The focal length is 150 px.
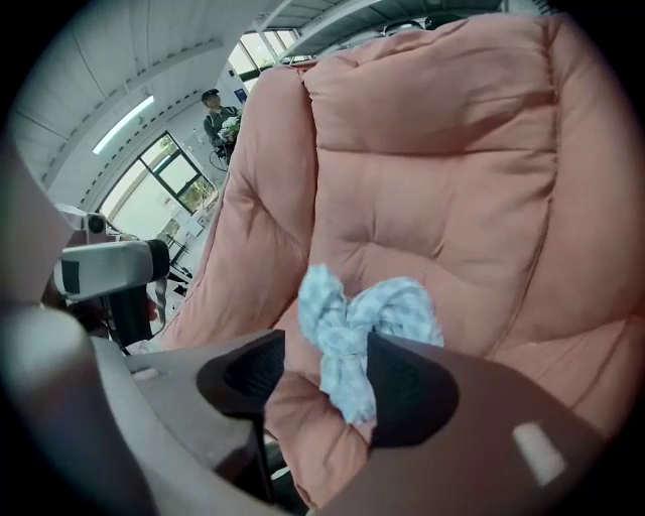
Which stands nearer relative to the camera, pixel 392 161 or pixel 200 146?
pixel 392 161

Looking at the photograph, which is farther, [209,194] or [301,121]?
[209,194]

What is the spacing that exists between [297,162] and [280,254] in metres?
0.182

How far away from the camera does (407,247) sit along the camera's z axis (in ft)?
0.687

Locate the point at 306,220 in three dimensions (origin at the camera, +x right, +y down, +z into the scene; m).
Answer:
(-0.035, -0.080, 0.307)

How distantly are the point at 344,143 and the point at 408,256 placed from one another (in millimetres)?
205

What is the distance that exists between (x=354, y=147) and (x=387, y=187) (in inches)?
3.35

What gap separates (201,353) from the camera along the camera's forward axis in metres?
0.044

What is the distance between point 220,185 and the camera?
3.076m

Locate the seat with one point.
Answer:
[301, 428]

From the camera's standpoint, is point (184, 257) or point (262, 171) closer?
point (262, 171)

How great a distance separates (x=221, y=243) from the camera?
0.269 m

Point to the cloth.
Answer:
(353, 328)

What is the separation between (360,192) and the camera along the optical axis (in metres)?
0.225

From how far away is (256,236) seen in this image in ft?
0.913

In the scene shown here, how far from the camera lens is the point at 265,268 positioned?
11.38 inches

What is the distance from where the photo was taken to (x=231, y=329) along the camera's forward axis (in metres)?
0.260

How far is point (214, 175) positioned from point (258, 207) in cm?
407.3

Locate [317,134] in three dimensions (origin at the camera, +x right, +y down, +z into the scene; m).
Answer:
(-0.011, -0.230, 0.235)
